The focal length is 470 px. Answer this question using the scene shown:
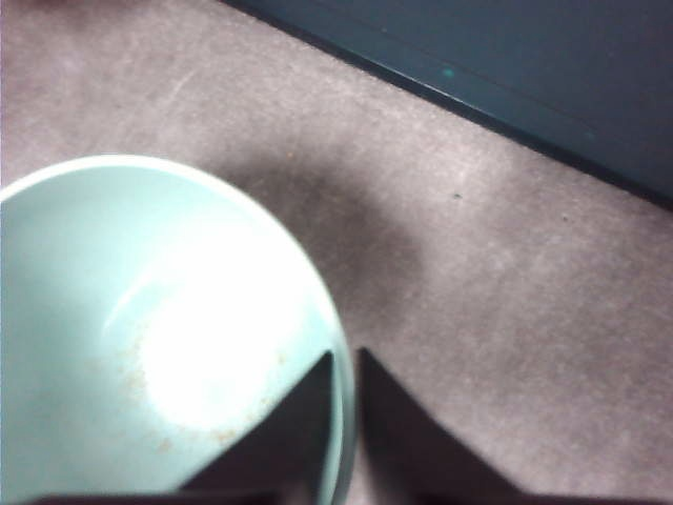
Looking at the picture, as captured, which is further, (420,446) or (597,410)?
(597,410)

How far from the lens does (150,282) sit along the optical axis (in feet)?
0.525

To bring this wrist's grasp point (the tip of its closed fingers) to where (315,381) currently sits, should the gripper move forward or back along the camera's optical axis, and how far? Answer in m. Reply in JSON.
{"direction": "back", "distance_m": 0.022}

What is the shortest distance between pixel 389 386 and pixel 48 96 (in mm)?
176

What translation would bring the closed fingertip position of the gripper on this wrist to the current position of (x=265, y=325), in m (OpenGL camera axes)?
(-0.027, 0.005, -0.034)

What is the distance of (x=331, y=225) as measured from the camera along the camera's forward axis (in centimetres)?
16.4

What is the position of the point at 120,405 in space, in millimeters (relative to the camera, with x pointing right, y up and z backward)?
(-76, -52, -161)

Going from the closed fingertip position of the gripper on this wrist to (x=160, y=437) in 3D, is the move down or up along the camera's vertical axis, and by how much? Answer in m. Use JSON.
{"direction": "down", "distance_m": 0.033}

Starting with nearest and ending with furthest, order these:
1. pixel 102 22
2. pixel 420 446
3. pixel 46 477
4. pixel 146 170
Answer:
pixel 420 446 → pixel 146 170 → pixel 46 477 → pixel 102 22

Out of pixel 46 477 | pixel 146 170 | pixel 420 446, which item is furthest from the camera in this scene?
pixel 46 477

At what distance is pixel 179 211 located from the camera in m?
0.136

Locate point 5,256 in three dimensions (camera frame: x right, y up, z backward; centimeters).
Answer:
(-9.3, -0.1, -13.1)

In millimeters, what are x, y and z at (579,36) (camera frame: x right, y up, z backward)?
(76, 70, -154)

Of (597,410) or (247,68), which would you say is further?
(247,68)

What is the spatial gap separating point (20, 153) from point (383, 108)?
5.57 inches

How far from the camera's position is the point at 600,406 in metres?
0.146

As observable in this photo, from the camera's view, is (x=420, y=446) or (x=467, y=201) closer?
(x=420, y=446)

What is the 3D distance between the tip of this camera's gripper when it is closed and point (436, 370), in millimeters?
43

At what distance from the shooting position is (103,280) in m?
0.154

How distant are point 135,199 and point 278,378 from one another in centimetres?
7.1

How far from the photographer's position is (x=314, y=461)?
0.086m

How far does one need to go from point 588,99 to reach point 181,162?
0.460 ft

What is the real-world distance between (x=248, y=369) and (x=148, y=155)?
88mm

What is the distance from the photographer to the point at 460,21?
16.1 cm

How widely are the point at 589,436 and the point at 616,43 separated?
0.124m

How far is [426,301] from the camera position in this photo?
0.157m

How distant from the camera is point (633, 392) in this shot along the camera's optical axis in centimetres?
14.5
